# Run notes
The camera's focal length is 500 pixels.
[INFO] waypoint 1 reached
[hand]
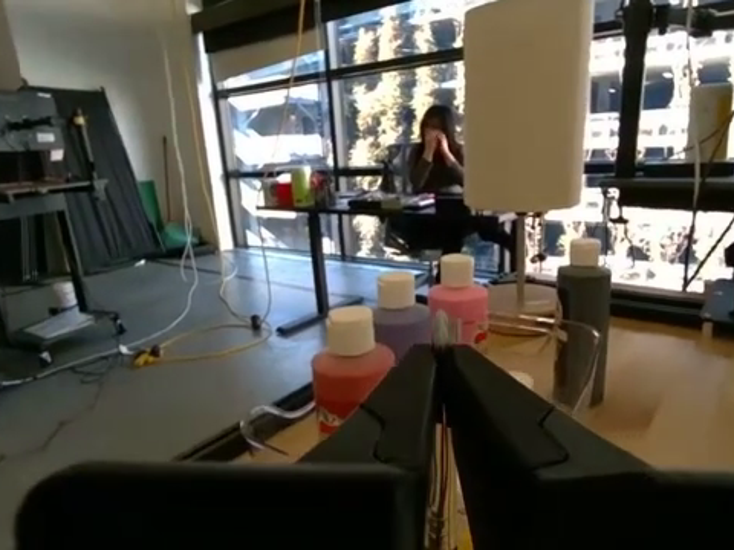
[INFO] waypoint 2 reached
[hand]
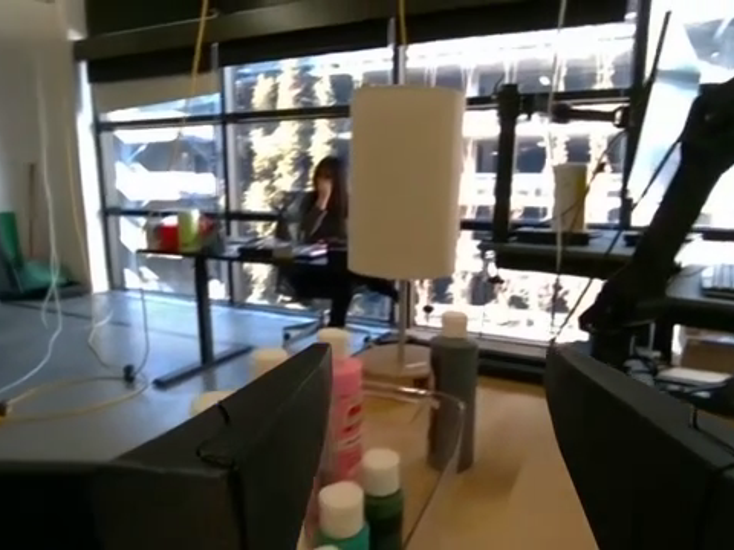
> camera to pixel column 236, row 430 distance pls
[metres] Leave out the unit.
0.07
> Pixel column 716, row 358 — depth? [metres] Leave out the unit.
1.03
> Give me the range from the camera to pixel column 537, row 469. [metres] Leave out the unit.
0.50
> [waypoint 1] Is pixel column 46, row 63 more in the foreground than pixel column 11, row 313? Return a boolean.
false
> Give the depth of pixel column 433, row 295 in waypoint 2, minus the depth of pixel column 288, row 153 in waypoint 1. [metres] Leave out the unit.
-1.20
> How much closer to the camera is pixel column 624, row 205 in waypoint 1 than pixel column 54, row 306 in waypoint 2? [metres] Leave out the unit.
3.39
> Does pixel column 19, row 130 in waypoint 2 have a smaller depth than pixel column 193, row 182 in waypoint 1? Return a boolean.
true
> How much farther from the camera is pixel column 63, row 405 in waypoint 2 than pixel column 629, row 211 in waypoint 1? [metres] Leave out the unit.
1.43
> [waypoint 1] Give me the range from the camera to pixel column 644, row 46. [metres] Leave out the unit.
1.05
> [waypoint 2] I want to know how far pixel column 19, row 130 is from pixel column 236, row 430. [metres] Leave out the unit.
5.23
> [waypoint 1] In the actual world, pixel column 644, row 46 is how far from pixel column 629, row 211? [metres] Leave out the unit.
0.36
